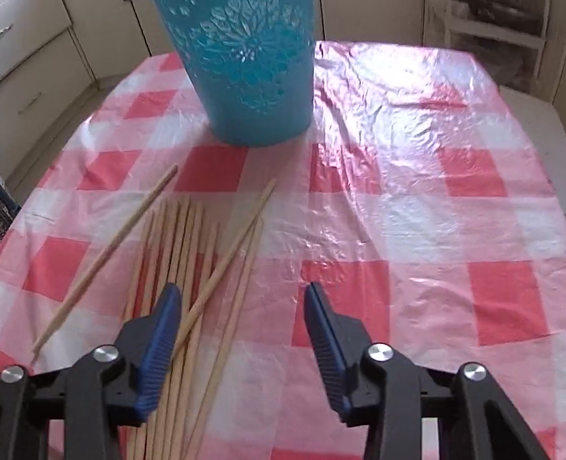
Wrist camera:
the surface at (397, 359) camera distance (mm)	78
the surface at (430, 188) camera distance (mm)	229
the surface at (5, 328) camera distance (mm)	178
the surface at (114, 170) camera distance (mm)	281
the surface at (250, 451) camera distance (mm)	136
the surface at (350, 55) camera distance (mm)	365
